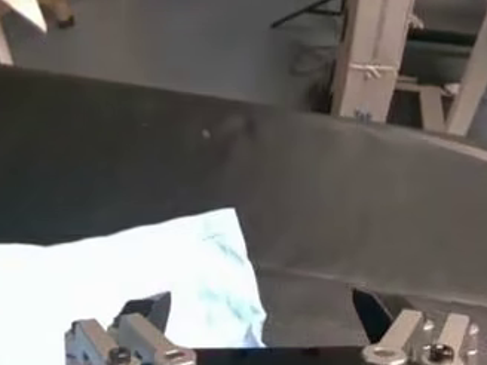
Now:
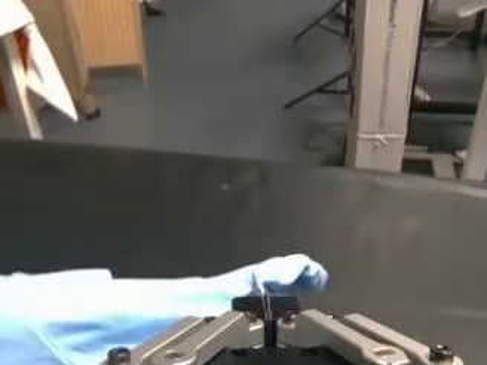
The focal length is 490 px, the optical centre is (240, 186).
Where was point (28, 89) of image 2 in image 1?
out of view
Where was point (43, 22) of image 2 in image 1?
out of view
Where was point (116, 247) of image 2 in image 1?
[76, 200]
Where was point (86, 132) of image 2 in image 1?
[59, 43]
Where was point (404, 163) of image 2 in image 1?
[394, 96]
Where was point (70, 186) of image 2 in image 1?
[25, 122]
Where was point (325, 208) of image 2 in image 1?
[317, 164]
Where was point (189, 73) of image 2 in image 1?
out of view
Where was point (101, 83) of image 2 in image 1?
out of view
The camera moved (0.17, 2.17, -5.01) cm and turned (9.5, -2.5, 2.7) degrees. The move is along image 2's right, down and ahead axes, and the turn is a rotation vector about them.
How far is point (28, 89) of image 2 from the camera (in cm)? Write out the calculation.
Same point in image 1: out of view, so can't triangulate
Estimated depth ~ 118.8 cm
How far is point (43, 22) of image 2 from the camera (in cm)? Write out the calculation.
Same point in image 1: out of view, so can't triangulate
Estimated depth ~ 210.3 cm
